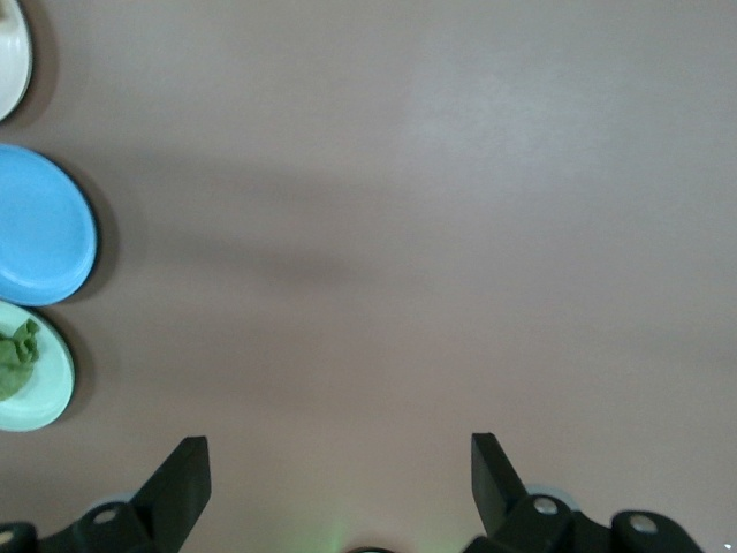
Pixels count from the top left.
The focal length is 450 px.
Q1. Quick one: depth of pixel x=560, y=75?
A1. 477mm.

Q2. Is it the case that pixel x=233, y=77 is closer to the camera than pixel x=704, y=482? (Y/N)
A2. Y

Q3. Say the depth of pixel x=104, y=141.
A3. It's roughly 532mm from the lens.

